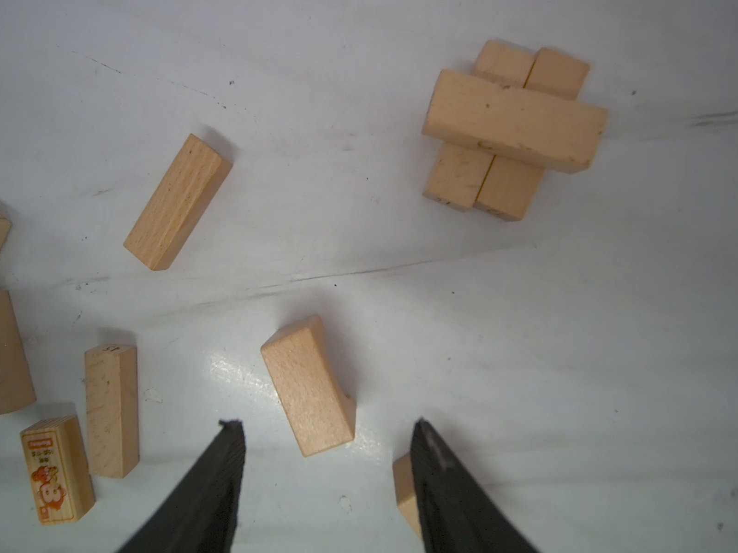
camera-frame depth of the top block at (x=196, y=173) 7.0 in
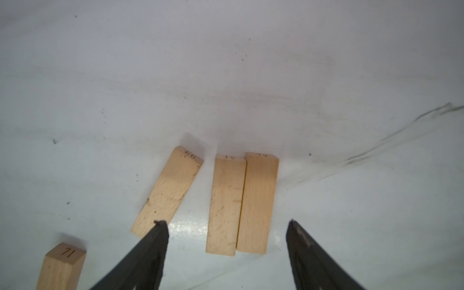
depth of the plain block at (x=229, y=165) 4.9 in
